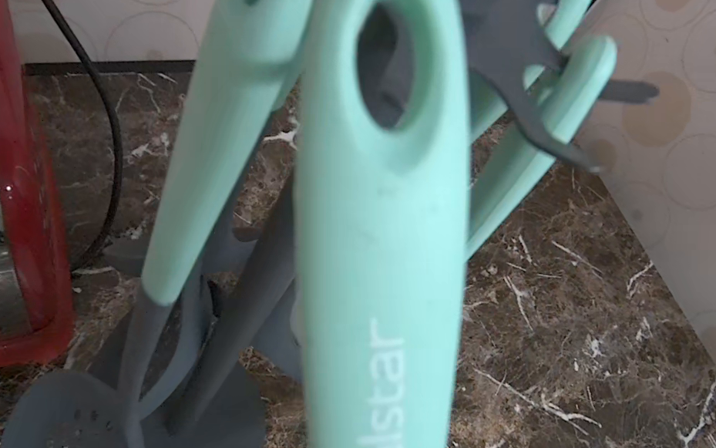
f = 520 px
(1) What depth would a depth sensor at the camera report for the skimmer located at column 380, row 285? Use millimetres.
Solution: 56 millimetres
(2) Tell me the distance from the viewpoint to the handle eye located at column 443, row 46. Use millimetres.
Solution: 55 millimetres
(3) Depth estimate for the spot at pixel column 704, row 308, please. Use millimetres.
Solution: 780 millimetres
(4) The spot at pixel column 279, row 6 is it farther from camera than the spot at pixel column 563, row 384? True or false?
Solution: False
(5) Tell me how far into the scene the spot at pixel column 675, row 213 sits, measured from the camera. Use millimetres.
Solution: 798 millimetres
